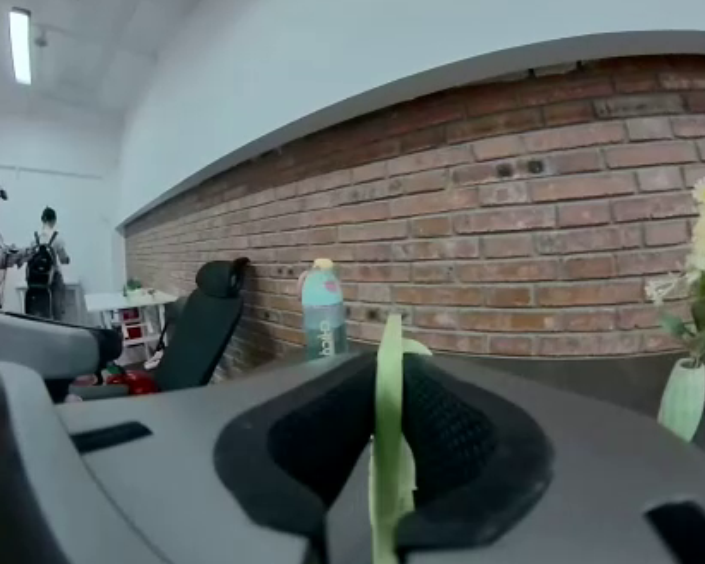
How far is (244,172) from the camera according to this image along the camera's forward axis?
107.2 centimetres

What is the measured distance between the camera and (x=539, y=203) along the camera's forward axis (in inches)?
18.08

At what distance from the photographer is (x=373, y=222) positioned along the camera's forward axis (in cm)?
71.8

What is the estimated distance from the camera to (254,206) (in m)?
1.046

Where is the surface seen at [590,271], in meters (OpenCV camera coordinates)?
(0.501, 0.002, 0.418)

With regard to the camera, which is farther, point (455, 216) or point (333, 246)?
point (333, 246)

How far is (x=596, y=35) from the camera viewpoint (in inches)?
8.28

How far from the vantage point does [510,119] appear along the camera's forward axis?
452 mm

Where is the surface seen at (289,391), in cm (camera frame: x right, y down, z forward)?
(-1.9, 3.3, 7.8)

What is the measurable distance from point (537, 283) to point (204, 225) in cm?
153.0

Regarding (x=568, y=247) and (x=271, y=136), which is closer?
(x=568, y=247)

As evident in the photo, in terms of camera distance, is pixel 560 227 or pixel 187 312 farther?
pixel 187 312

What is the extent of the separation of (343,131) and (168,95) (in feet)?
5.699

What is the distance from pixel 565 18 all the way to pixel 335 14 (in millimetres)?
644

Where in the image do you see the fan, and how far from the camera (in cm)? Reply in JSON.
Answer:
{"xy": [385, 458], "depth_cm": 10.8}

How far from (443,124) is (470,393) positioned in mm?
666

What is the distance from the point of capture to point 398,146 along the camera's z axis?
24.92 inches

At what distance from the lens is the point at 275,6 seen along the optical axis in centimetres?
68.5
